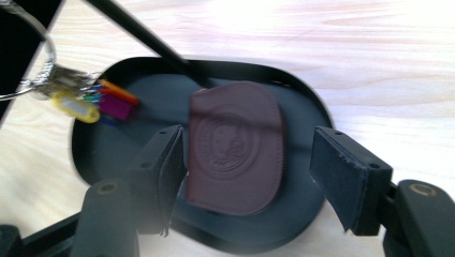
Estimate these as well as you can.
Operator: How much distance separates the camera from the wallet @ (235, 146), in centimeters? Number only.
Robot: 18.9
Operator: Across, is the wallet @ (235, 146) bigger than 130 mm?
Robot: No.
